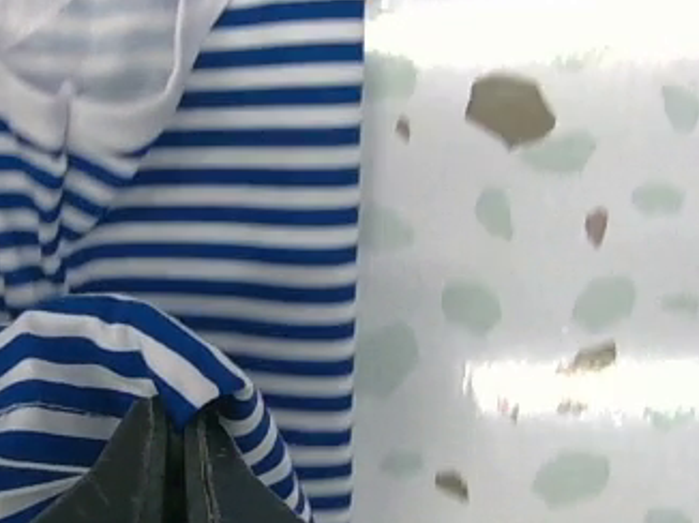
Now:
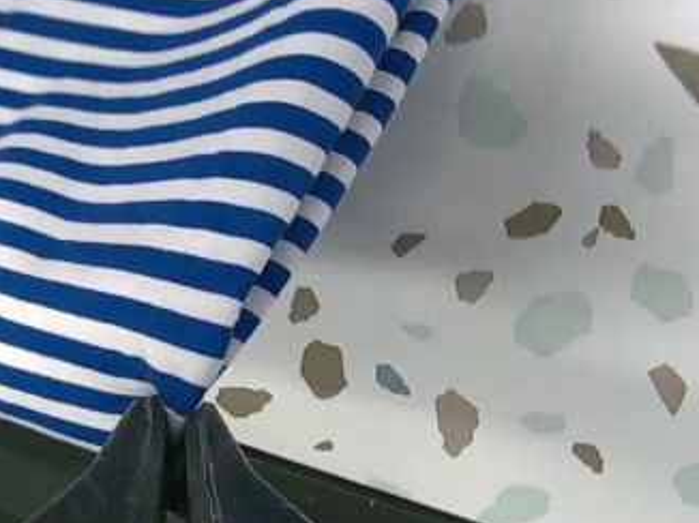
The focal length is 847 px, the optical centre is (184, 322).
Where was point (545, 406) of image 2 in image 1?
out of view
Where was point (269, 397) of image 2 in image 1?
out of view
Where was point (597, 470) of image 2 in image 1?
out of view
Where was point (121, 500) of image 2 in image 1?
on the gripper
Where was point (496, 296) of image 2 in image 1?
out of view
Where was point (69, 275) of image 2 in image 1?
out of view
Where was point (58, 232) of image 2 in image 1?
out of view
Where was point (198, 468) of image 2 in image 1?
on the gripper
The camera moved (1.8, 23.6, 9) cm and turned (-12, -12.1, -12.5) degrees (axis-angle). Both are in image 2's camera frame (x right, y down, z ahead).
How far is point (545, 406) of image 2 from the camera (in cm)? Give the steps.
Same point in image 1: out of view, so can't triangulate
Estimated depth ≈ 22.8 cm
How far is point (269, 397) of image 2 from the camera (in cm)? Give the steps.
Same point in image 1: out of view, so can't triangulate
Estimated depth ≈ 26.7 cm
